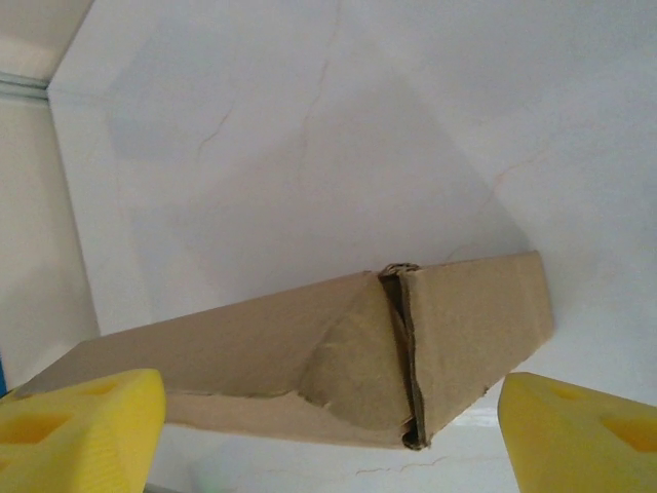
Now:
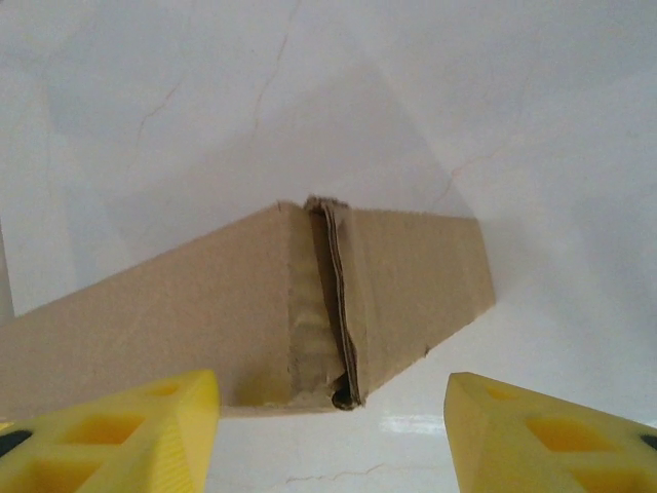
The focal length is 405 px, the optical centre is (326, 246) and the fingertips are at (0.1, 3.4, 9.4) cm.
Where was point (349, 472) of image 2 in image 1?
[415, 464]
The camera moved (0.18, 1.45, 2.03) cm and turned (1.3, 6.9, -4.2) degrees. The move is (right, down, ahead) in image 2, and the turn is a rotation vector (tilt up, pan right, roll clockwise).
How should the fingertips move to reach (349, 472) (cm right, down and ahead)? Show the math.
Match in image 1: (415, 464)
Lens distortion: small
With the camera's turn undone = (415, 464) rotated by (-1.3, -6.9, 4.2) degrees = (349, 476)
Disparity in y = 476 - 472 = 4 px, too small to triangulate
Depth by eye ≈ 29.0 cm
Right of the camera ≈ 1.7 cm
Down from the camera ≈ 16.4 cm
From the fingertips = (right, down, depth) - fingertips = (1.7, 16.4, 29.0) - (0.1, 3.4, 9.4) = (1.6, 13.0, 19.6) cm
Between the fingers? no
